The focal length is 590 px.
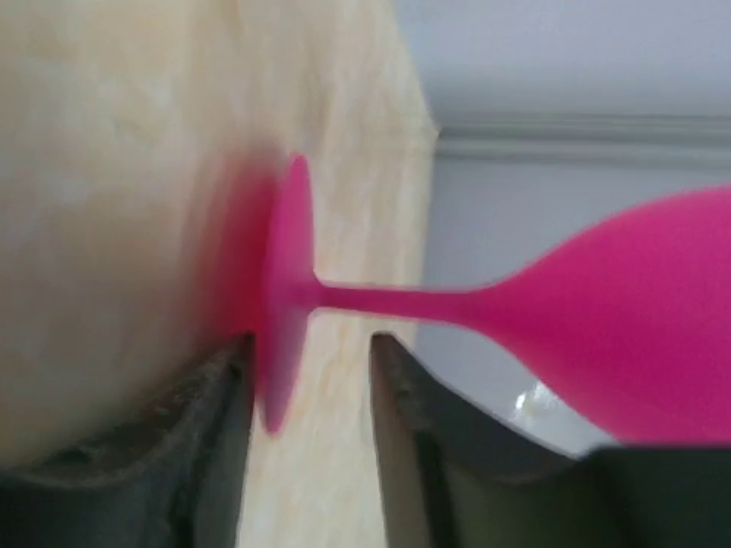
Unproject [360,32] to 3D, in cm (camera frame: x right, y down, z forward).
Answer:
(-0.2, -9.1, 21.8)

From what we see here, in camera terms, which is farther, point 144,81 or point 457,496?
point 144,81

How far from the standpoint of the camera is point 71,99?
0.271 ft

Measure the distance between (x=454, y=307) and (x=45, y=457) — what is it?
0.100 meters

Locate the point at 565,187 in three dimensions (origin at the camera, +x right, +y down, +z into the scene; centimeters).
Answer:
(16.8, -7.3, 50.6)

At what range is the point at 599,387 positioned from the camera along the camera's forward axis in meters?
0.126

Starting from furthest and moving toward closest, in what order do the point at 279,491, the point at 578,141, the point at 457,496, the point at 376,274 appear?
the point at 578,141 → the point at 376,274 → the point at 279,491 → the point at 457,496

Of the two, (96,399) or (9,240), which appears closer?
(9,240)

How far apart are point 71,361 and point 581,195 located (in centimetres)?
47.8

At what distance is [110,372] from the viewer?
99 mm

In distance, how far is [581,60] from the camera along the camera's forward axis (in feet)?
1.233

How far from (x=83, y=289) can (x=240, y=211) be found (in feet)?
0.182

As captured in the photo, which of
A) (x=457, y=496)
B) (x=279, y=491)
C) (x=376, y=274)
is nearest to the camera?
(x=457, y=496)

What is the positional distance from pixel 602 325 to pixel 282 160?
0.299ft

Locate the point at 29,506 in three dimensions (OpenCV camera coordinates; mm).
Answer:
(-25, 18, 43)

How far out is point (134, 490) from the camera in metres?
0.060

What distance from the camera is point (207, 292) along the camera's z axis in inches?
5.09

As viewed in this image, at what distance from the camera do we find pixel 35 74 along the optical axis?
0.076 m

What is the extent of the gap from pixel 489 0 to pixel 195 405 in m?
0.296

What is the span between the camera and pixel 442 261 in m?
0.522

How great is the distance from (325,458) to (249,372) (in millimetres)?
114

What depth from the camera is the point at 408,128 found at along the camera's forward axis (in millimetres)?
333

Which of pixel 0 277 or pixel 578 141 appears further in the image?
pixel 578 141
